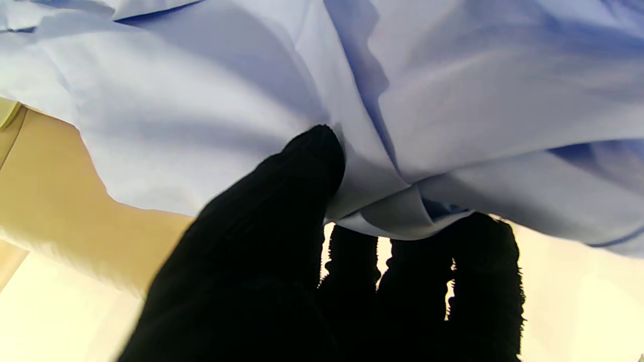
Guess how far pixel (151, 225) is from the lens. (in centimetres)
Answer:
40.6 centimetres
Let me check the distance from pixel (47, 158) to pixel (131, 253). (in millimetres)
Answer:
228 millimetres
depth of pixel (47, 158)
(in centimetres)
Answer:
44.0 centimetres
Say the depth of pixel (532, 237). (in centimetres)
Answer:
36.1 centimetres
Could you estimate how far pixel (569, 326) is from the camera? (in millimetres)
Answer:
325 millimetres
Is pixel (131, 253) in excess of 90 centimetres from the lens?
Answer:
no
